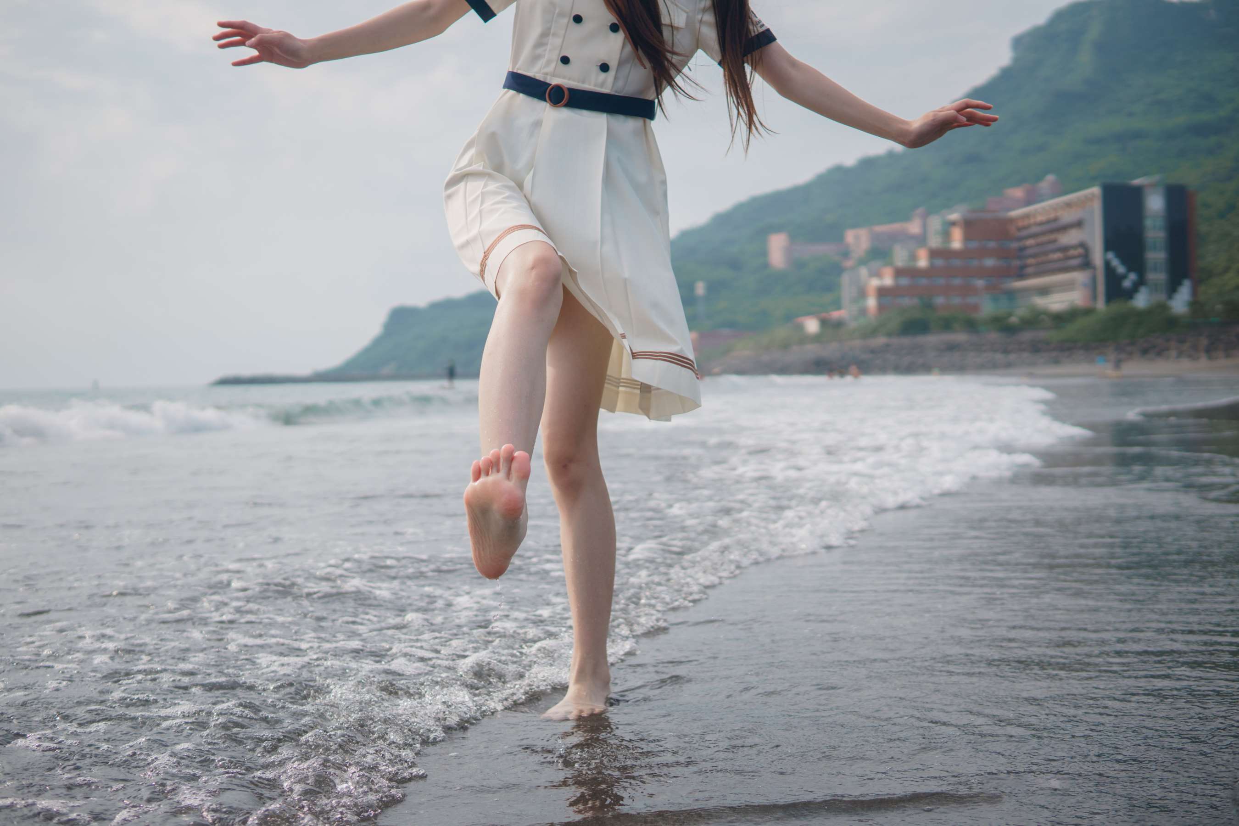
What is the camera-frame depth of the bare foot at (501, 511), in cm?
227.0
